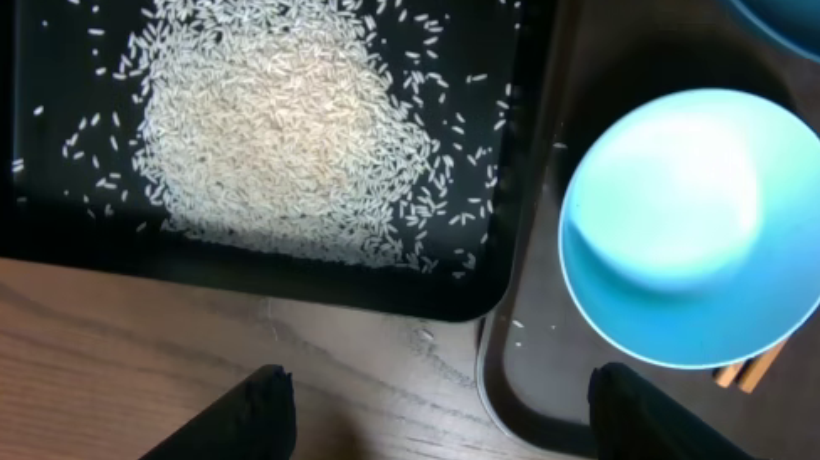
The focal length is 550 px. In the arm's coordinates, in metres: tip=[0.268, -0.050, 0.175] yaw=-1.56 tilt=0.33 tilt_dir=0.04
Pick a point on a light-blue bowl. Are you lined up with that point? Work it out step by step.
Light-blue bowl: pixel (699, 235)
Going straight down, the gripper lands at: (439, 220)
Gap right in the picture: about 0.131 m
Gap up in the picture: about -0.006 m
Picture right, in the arm's axes = (cos(yaw), sin(yaw)) = (cos(-1.56), sin(-1.56)) = (0.011, -1.000)
Picture up, in the arm's axes = (-sin(yaw), cos(yaw)) = (1.000, 0.011)
Move = gap right * picture right + gap up * picture up = 0.131 * (0.011, -1.000) + (-0.006) * (1.000, 0.011) = (-0.005, -0.131) m
Target = tip + move = (0.268, -0.050) + (-0.005, -0.131) = (0.263, -0.181) m
Distance to move = sqrt((-0.005)^2 + (-0.131)^2) = 0.131 m
Lined up (within 0.02 m)? 0.131 >= 0.02, so no
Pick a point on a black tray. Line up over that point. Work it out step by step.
Black tray: pixel (2, 217)
Going straight down, the gripper lands at: (439, 220)
Gap right in the picture: about -0.223 m
Gap up in the picture: about 0.000 m
Picture right, in the arm's axes = (cos(yaw), sin(yaw)) = (cos(-1.56), sin(-1.56)) = (0.011, -1.000)
Picture up, in the arm's axes = (-sin(yaw), cos(yaw)) = (1.000, 0.011)
Move = gap right * picture right + gap up * picture up = -0.223 * (0.011, -1.000) + 0.000 * (1.000, 0.011) = (-0.002, 0.223) m
Target = tip + move = (0.268, -0.050) + (-0.002, 0.223) = (0.266, 0.173) m
Distance to move = sqrt((-0.002)^2 + 0.223^2) = 0.223 m
Lined up before moving (within 0.02 m)? 0.223 >= 0.02, so no
